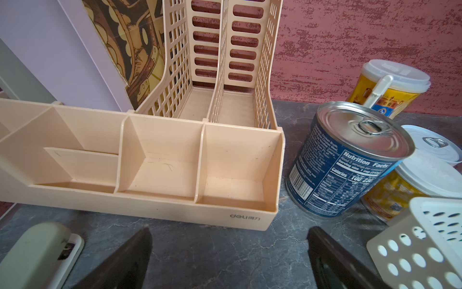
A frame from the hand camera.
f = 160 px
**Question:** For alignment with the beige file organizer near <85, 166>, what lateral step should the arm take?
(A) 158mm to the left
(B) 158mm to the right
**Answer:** A

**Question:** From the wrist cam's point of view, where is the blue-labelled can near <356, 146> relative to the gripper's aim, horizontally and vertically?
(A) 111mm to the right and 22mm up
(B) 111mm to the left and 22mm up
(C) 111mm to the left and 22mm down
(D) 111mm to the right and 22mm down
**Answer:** A

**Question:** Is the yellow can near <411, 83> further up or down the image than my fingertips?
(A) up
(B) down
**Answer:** A

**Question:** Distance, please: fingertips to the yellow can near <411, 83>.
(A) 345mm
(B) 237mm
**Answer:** B

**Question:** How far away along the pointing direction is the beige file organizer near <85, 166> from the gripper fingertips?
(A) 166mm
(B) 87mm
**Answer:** B

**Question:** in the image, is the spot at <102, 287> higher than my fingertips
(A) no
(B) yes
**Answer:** A

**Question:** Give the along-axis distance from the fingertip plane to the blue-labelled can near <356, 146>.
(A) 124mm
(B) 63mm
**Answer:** B

